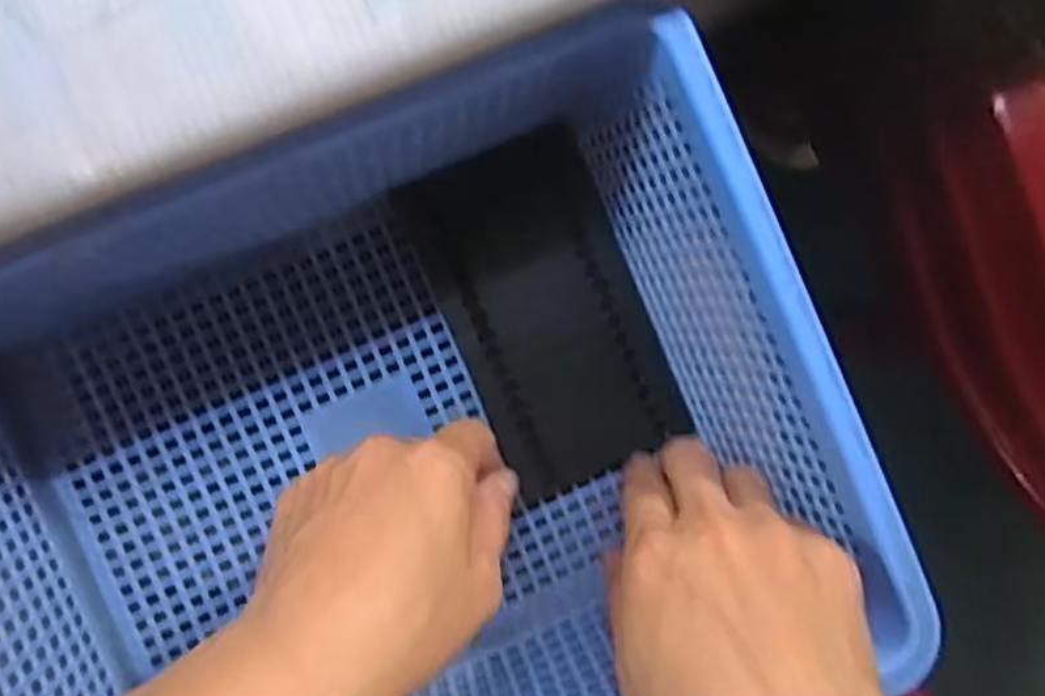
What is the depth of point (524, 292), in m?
0.353
